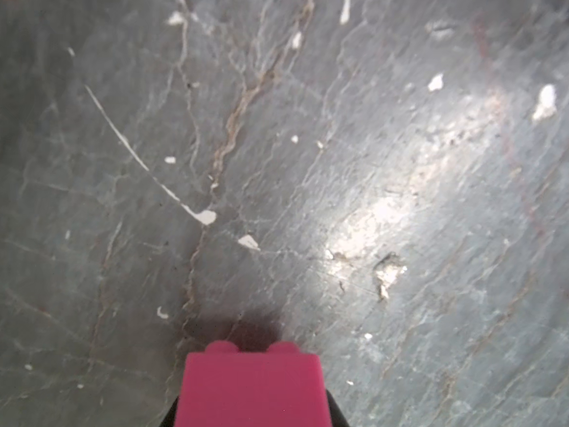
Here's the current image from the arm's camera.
Query: The point at (213, 231) — depth in centimeters?
Result: 8.0 centimeters.
Query: How far into the scene is the point at (284, 342), counting from the camera in centimeters?
Result: 8.3 centimeters.
Query: Estimate how far from the lens the point at (190, 324) is. Answer in centimeters.
Result: 8.5 centimeters.
Query: Let me know whether the point at (98, 197) is farther from the camera than 3 centimeters.
Result: Yes.
Query: depth of the point at (447, 68)
Answer in centimeters.
Result: 7.8 centimeters.
Query: Could you estimate how far the point at (443, 289) is from the camera in centimeters?
Result: 9.4 centimeters.
Query: How far back from the lens is the point at (98, 88) in centimeters?
Result: 6.8 centimeters.
